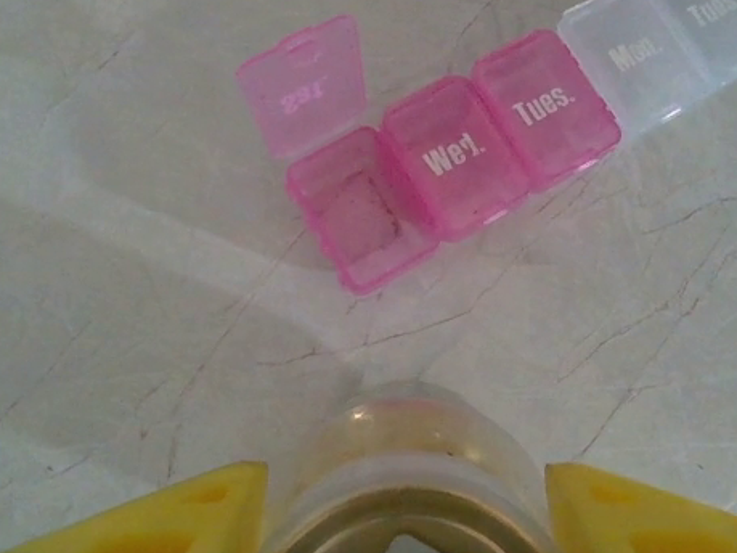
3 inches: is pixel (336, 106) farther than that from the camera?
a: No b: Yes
b
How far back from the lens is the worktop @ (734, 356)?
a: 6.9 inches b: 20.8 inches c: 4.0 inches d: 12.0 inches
a
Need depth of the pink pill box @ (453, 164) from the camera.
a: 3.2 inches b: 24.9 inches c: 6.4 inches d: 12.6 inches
c
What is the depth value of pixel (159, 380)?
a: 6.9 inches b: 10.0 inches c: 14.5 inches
a
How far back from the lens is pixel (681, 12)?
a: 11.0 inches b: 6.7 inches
b
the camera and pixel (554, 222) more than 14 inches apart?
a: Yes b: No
b
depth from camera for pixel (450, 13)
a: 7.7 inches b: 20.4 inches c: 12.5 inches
a
